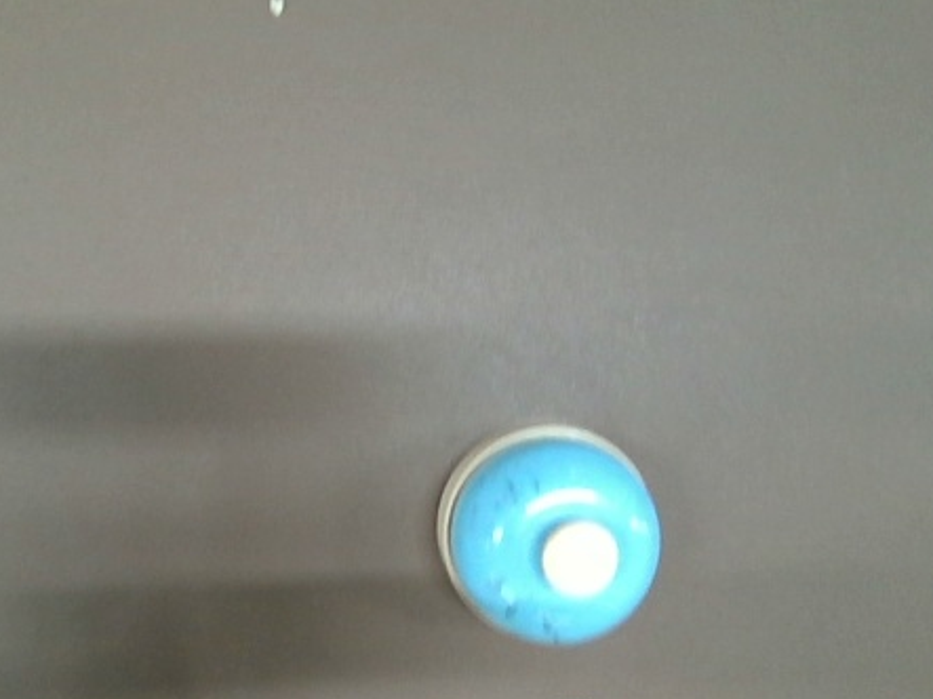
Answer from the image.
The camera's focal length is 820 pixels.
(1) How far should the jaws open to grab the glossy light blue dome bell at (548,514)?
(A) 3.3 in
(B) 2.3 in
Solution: (B)
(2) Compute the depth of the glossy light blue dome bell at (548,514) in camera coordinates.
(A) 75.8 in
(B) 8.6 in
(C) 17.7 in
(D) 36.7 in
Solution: (B)
